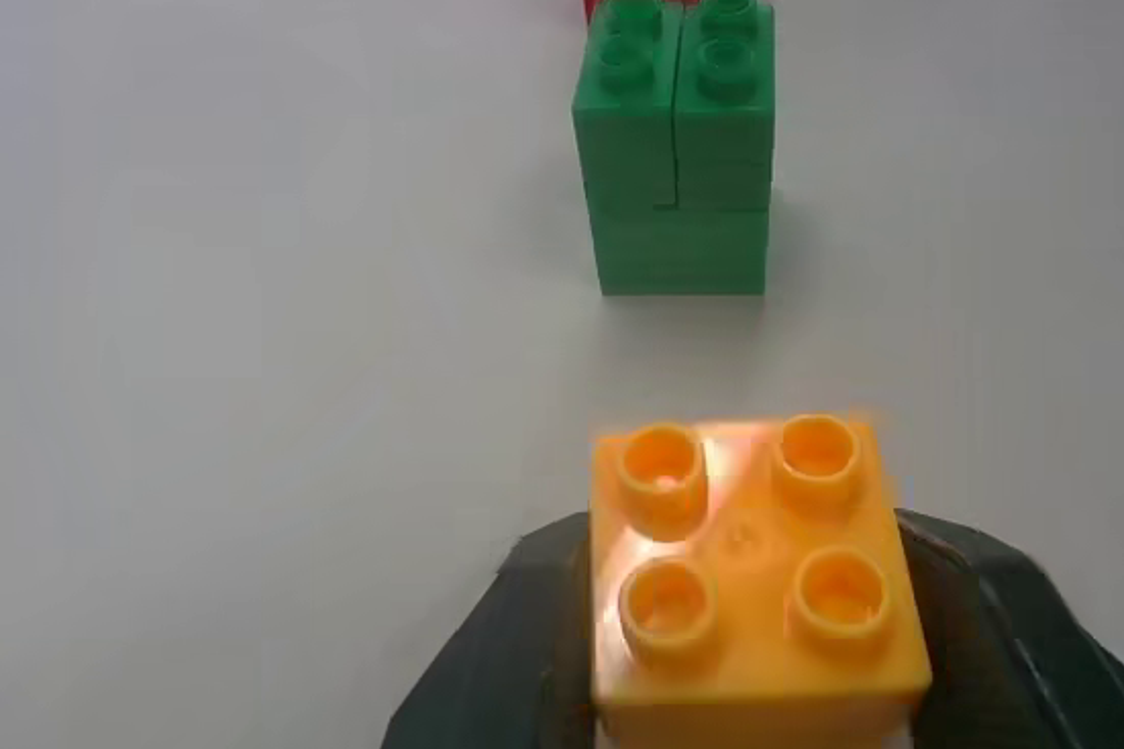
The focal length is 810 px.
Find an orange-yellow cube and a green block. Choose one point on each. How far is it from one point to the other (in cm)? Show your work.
Orange-yellow cube: pixel (759, 643), depth: about 7.6 cm
Green block: pixel (727, 45), depth: about 13.1 cm
Gap across the image: about 8.6 cm
Depth gap = 13.1 - 7.6 = 5.5 cm
Straight-line distance = sqrt(gap across the image^2 + depth gap^2) = sqrt(8.6^2 + 5.5^2) = 10.2 cm
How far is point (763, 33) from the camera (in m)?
0.14
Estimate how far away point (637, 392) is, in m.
0.14
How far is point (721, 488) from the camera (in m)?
0.09
